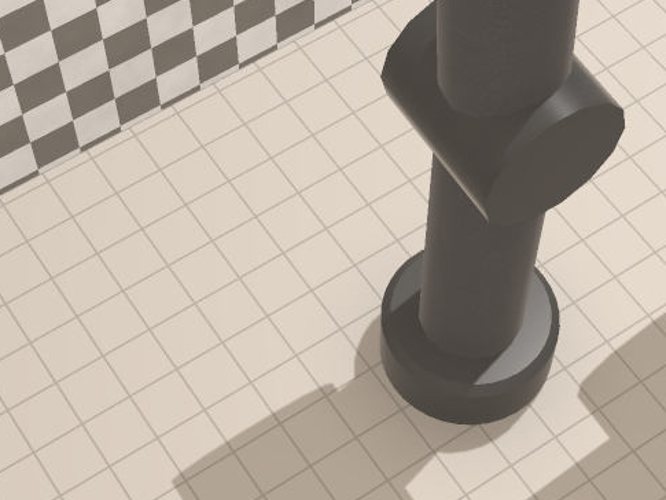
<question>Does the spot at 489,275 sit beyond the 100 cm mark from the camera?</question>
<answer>no</answer>
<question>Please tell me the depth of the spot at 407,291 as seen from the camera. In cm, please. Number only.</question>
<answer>68.4</answer>
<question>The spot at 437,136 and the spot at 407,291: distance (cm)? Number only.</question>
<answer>15.6</answer>
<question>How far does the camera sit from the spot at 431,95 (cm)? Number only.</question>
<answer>53.4</answer>
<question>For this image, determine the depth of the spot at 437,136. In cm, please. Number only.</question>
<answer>53.8</answer>
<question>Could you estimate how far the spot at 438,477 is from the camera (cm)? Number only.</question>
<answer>67.9</answer>
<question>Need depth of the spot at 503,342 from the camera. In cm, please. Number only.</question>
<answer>66.4</answer>
